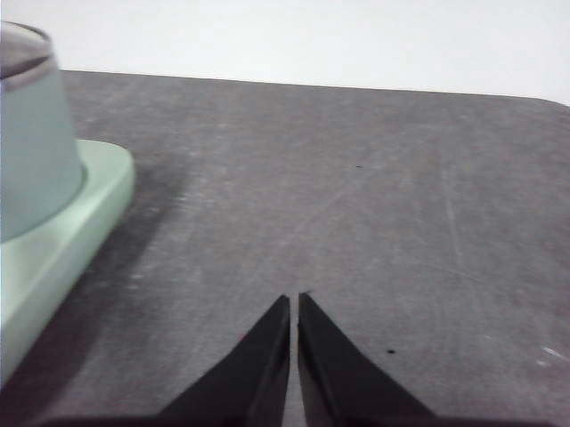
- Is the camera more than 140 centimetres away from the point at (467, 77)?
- no
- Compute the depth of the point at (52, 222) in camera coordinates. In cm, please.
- Estimated at 24.5 centimetres.
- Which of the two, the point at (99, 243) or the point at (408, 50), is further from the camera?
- The point at (408, 50).
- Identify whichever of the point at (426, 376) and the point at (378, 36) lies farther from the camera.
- The point at (378, 36) sits farther back.
